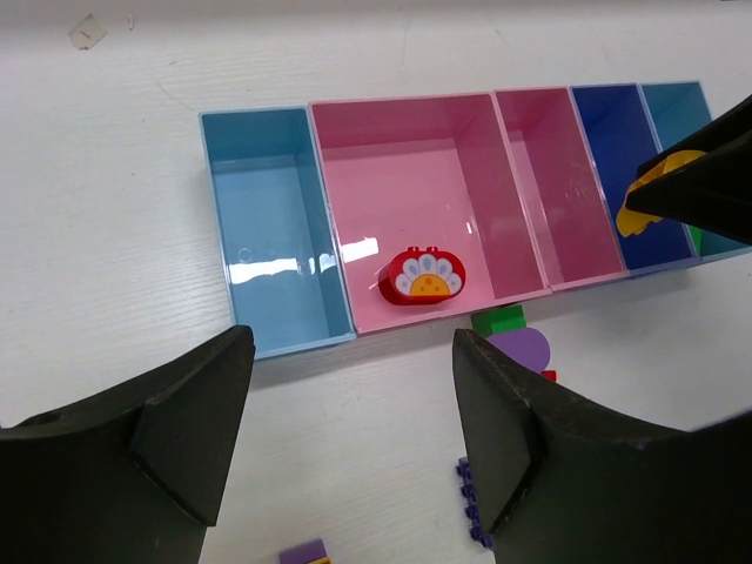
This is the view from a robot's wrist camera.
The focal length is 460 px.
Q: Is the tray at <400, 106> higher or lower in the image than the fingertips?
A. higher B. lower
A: A. higher
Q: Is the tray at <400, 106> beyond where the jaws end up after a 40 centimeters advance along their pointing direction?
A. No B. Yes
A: A. No
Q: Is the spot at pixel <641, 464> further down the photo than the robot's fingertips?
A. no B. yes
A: B. yes
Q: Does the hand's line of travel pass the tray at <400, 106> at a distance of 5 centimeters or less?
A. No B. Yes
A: A. No
